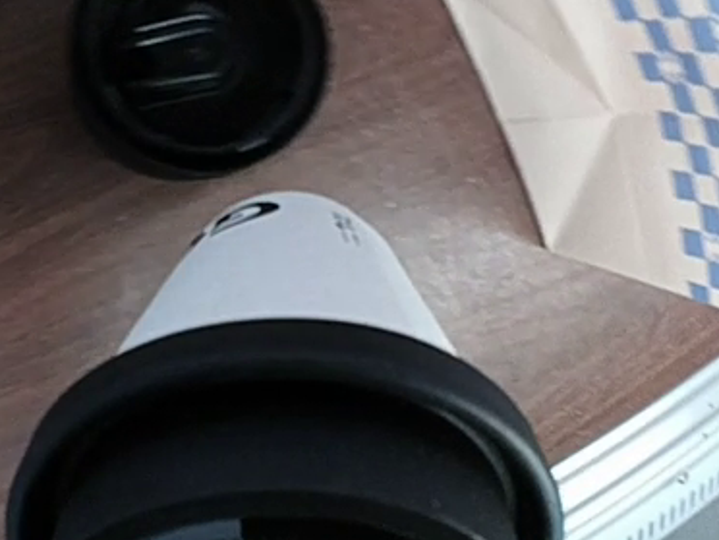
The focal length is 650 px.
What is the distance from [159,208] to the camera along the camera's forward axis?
265 mm

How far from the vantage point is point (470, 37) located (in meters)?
0.293

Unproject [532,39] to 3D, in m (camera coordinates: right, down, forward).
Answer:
(0.073, -0.094, 0.251)

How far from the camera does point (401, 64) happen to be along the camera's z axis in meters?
0.290

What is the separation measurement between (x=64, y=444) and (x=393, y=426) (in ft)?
0.138

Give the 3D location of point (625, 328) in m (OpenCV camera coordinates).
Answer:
(0.163, 0.035, 0.376)

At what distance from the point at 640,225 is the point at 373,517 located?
22.7 cm

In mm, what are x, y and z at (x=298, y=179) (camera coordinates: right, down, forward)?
(-27, -40, 285)

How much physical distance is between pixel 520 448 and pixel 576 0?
0.613 ft

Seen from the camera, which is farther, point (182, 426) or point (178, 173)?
point (178, 173)

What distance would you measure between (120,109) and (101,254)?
0.280 ft

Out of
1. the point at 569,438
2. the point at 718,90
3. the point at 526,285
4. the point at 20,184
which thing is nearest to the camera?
the point at 718,90

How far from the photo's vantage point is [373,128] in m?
0.292

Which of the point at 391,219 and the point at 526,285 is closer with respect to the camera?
the point at 391,219

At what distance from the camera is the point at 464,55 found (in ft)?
0.985

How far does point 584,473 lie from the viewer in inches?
15.43

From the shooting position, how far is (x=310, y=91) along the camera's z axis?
0.219m

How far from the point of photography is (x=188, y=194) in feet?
0.877

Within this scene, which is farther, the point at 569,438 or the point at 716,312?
the point at 716,312

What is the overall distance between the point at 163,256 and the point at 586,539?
338mm

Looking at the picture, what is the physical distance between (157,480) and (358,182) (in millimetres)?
235

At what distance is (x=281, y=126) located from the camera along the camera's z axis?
0.214 meters

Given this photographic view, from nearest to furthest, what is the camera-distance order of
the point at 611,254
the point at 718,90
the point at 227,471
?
1. the point at 227,471
2. the point at 718,90
3. the point at 611,254
